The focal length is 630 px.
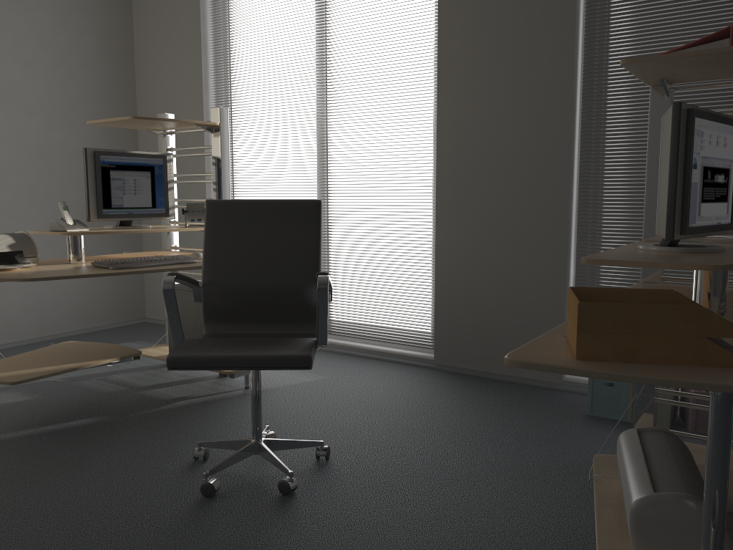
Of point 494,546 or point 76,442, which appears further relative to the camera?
point 76,442

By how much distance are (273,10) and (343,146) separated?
1.09 metres

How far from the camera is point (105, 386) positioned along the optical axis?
141 inches

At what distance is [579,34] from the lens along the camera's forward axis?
132 inches

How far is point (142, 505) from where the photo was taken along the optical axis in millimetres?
2187

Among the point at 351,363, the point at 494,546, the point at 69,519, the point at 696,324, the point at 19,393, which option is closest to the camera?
the point at 696,324

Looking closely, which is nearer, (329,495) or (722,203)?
(722,203)

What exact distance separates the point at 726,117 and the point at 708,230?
1.16ft

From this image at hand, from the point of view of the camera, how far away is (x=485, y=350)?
3.75 meters

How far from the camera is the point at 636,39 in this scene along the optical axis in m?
3.20

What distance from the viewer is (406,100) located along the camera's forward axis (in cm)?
408

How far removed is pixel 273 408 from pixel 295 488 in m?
0.94

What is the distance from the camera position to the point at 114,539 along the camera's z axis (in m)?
1.97

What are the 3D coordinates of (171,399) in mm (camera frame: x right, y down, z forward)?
(-1026, 657, 3338)

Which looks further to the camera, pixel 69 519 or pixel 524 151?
pixel 524 151

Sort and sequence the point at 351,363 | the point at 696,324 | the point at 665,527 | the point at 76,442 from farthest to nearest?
the point at 351,363, the point at 76,442, the point at 665,527, the point at 696,324

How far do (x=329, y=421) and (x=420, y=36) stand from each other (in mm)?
2346

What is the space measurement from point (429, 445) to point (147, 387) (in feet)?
5.67

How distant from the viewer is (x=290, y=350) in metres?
2.14

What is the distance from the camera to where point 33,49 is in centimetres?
454

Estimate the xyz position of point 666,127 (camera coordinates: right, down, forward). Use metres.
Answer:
(0.83, -0.41, 1.75)

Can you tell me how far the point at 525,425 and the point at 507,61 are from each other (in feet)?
6.41

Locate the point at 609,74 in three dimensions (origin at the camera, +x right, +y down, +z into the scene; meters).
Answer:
(1.26, -1.04, 3.29)
